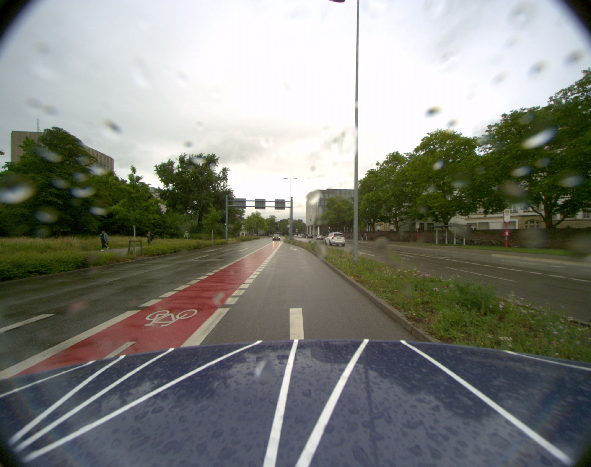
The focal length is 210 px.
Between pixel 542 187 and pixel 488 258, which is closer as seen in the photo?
pixel 488 258

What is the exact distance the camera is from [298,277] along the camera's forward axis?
801 centimetres

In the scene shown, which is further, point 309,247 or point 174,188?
point 174,188

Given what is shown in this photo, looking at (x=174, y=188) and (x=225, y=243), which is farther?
(x=174, y=188)

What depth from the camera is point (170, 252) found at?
1665cm

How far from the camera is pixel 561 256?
13736 mm

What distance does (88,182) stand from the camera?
19.9m

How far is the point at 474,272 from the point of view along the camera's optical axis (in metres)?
9.59

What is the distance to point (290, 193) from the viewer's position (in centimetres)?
4033

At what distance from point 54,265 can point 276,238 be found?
128 feet

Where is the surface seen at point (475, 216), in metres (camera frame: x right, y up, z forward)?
(45.82, 4.89, 53.11)

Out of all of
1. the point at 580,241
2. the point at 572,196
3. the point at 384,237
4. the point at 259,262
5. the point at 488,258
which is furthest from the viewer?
the point at 384,237

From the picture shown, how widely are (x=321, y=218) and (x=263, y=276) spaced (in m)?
68.5

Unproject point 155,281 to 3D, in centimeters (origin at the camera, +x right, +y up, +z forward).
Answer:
(-536, -173, 786)

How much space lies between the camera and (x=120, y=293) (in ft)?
20.6

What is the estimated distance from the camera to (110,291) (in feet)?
20.9

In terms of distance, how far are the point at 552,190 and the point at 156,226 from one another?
47.2 meters

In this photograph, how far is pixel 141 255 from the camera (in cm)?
1483

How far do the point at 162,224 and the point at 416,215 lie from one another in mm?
39709

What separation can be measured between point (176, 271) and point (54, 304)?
15.1 feet

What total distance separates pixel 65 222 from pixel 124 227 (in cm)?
1344

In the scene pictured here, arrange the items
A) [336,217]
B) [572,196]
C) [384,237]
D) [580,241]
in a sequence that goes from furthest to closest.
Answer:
[336,217]
[384,237]
[580,241]
[572,196]

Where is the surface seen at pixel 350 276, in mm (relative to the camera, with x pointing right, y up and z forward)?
(1884, -1407, 7270)
